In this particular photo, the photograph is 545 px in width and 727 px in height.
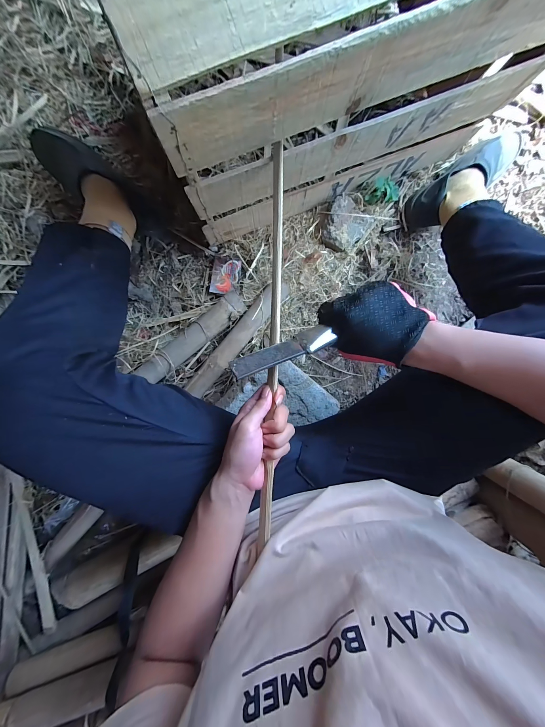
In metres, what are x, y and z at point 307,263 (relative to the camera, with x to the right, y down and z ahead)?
(0.081, -0.228, 0.567)

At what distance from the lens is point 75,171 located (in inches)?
18.16

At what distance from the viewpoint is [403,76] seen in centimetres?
30.2

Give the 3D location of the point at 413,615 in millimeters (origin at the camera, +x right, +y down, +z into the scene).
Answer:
(101, 181, 178)

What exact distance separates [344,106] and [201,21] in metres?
0.18

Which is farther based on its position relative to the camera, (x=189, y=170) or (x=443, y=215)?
(x=443, y=215)

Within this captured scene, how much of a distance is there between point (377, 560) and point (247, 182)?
1.676ft

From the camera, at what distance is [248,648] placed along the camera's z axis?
0.21 metres

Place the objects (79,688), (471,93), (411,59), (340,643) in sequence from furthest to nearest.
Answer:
(79,688), (471,93), (411,59), (340,643)

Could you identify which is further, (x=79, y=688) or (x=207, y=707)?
(x=79, y=688)

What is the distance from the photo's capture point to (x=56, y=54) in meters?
0.51

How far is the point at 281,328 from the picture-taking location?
0.59m

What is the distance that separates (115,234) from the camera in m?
0.44

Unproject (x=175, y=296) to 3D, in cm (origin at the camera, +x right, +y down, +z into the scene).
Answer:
(-23.4, -16.1, 59.7)

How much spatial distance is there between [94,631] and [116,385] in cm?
62.3

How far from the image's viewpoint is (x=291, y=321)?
23.43 inches

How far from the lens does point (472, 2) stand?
24.6cm

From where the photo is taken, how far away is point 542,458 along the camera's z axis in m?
0.58

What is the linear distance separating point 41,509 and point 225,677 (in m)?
0.60

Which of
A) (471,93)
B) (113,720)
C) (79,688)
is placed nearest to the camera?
(113,720)

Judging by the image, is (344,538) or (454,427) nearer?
(344,538)

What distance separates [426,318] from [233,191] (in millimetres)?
347

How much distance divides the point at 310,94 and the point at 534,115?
666 millimetres
